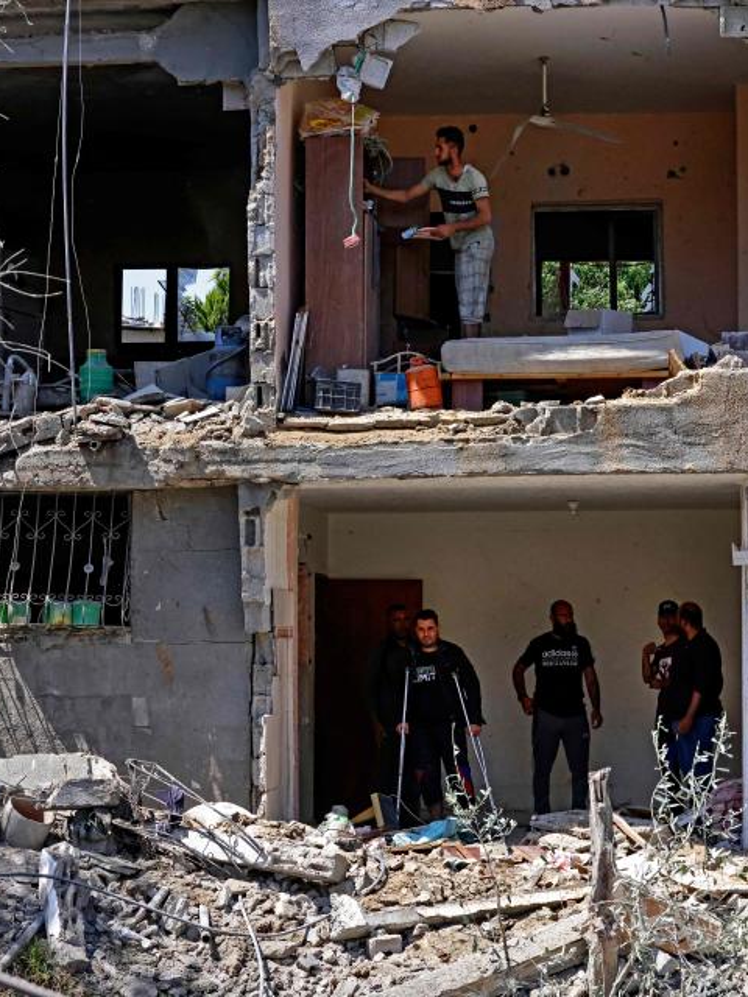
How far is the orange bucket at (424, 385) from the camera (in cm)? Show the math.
Edges: (424, 361), (424, 410)
Physical size ≈ 34.7 cm
Apparent size = 410 - 361 = 49 px
Focal length ≈ 2010 px
Depth = focal length × physical size / apparent size = 2010 × 34.7 / 49 = 1423.4 cm
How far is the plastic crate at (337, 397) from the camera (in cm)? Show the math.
Edges: (314, 395), (365, 395)
Physical size ≈ 36.8 cm
Apparent size = 365 - 314 = 51 px
Depth = focal length × physical size / apparent size = 2010 × 36.8 / 51 = 1450.4 cm
